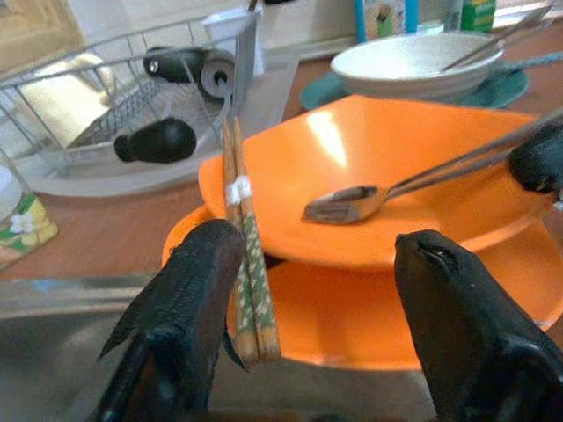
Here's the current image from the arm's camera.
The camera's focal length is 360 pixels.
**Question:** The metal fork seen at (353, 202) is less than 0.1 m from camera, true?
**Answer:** no

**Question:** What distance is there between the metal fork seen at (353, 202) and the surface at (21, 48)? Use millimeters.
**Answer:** 520 mm

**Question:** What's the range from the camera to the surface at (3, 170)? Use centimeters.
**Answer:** 29.0 cm

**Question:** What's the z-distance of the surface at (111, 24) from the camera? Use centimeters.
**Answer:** 66.2 cm

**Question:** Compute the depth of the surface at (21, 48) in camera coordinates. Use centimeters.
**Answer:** 48.2 cm

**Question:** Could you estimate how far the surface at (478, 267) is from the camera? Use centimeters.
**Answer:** 7.4 cm

